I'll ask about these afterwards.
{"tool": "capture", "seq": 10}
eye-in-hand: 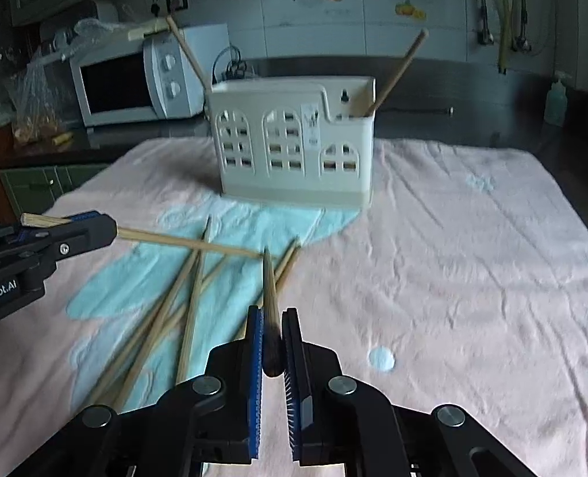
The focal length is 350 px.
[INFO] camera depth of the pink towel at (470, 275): 11.9 inches
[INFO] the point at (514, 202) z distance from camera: 15.9 inches
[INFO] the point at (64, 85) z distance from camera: 39.6 inches
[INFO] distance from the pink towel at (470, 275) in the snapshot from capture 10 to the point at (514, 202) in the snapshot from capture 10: 7.2 inches
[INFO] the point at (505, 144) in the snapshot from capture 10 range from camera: 25.2 inches
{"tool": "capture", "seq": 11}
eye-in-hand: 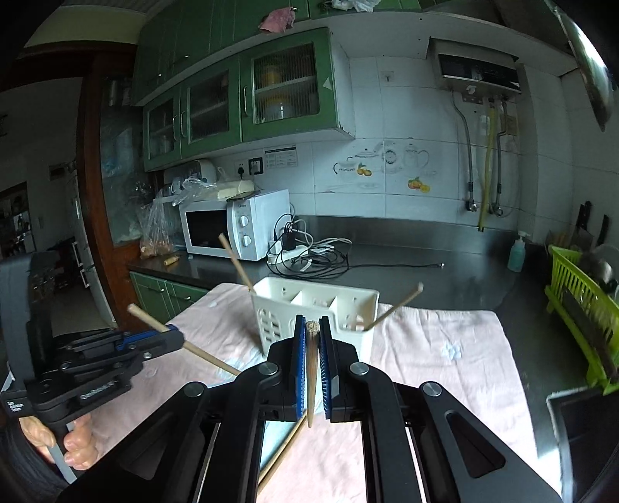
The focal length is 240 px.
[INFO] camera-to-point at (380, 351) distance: 16.3 inches
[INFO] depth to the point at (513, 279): 24.7 inches
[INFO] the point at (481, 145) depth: 28.4 inches
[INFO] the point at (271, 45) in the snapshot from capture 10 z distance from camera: 41.4 inches
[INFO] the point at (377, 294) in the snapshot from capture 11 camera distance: 13.3 inches
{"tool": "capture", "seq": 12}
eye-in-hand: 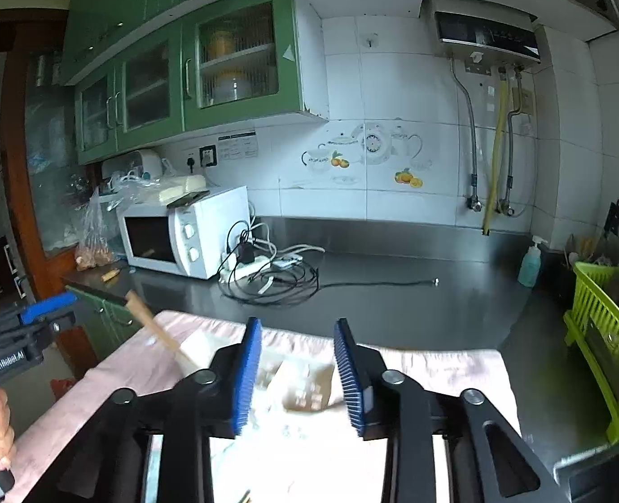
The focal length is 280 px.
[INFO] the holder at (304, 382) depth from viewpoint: 12.1 inches
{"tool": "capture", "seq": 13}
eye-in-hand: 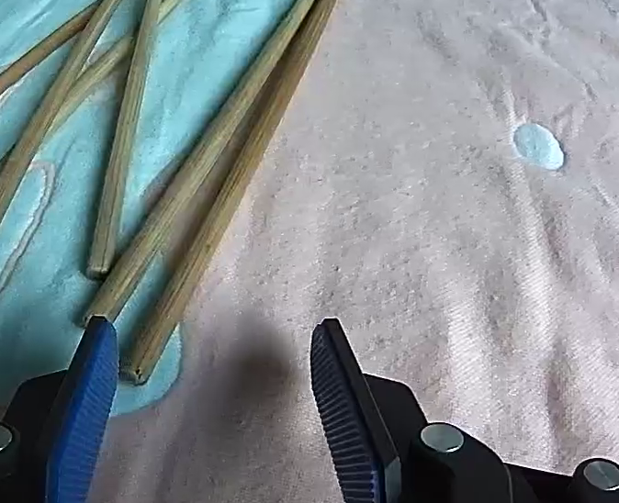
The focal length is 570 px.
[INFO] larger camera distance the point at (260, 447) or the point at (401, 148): the point at (401, 148)
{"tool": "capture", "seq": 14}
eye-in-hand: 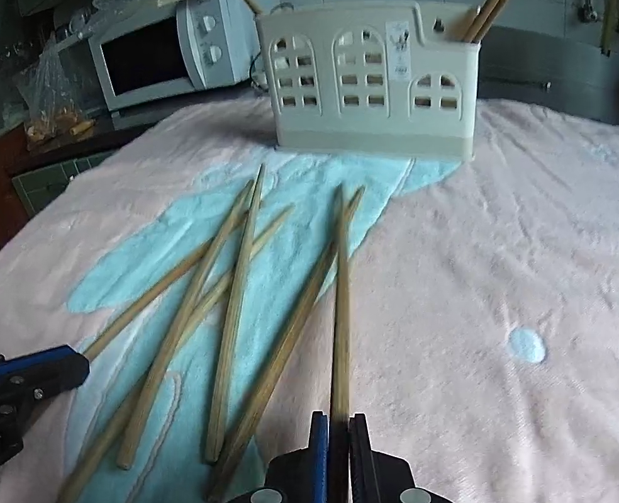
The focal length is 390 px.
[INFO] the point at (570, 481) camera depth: 4.0 inches
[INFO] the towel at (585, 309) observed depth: 6.7 inches
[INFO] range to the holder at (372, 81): 12.2 inches
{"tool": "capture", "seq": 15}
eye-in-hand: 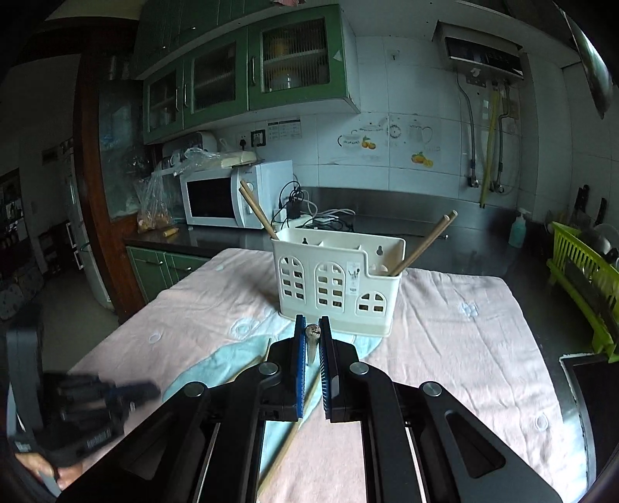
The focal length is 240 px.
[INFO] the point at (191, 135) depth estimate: 39.6 inches
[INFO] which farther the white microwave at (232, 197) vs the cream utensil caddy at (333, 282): the white microwave
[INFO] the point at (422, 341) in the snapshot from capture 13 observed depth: 5.6 inches
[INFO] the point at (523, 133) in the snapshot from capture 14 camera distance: 15.1 inches
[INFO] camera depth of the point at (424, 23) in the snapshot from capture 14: 12.2 inches
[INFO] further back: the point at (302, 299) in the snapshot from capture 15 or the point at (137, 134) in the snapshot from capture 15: the point at (137, 134) in the snapshot from capture 15
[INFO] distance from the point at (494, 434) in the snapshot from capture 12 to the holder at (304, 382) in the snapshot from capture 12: 11.1 inches
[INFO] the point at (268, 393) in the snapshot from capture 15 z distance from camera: 2.7 inches
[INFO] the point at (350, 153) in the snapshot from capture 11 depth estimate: 38.0 inches
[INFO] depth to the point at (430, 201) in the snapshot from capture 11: 36.0 inches
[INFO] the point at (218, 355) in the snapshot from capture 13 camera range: 5.6 inches
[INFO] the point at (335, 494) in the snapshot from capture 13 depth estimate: 4.8 inches
